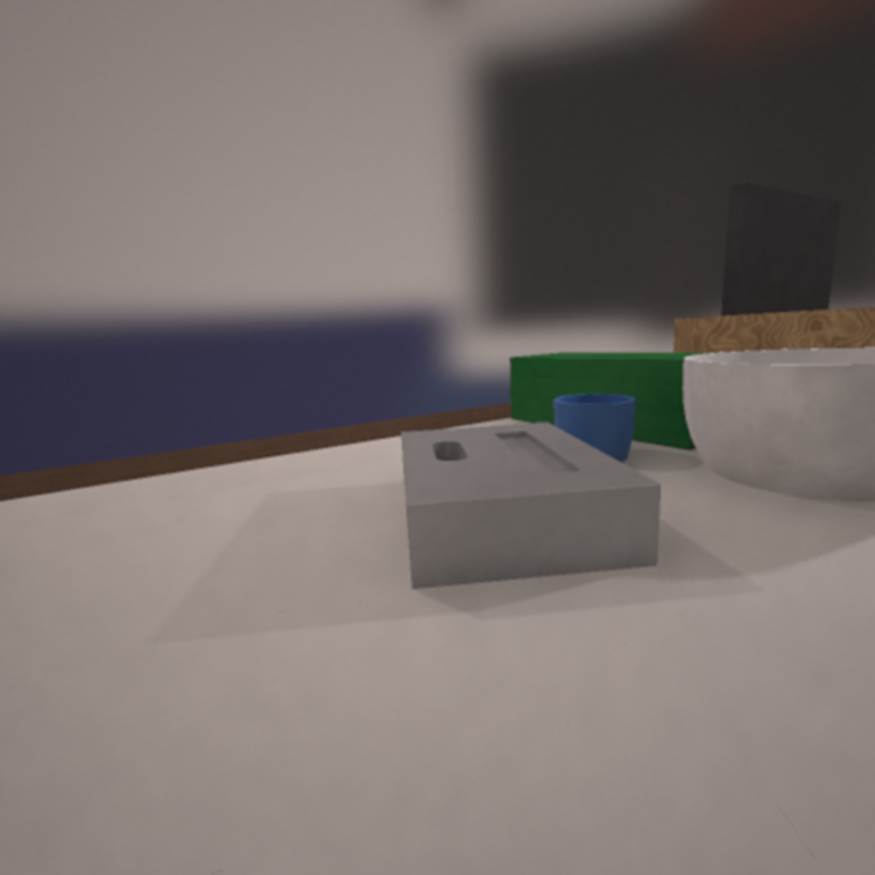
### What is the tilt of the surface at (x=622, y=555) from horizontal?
Approximately 90 degrees.

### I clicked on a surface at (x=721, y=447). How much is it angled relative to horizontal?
Approximately 71 degrees.

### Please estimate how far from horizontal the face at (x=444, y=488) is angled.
Approximately 0 degrees.

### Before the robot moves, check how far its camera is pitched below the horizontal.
Approximately 12 degrees.

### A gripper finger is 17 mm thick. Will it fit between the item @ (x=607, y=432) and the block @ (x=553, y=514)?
Yes.

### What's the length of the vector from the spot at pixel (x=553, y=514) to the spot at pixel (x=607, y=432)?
Approximately 208 mm.

